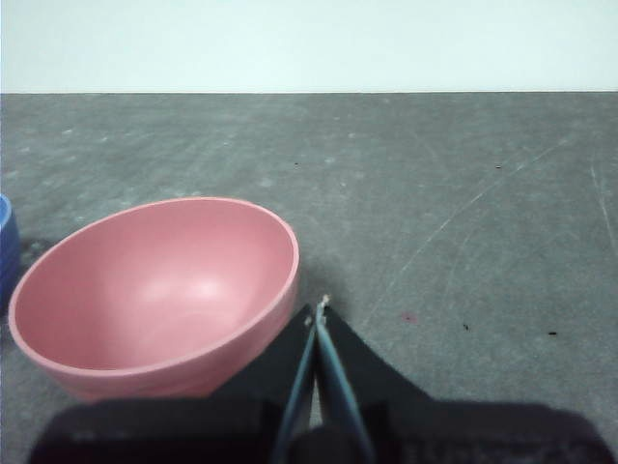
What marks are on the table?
The dark grey surface has pale scratches, scuffs and a few small specks.
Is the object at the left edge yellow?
No, it's blue.
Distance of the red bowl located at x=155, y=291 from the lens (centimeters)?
30.3 centimetres
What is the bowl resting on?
A dark grey tabletop.
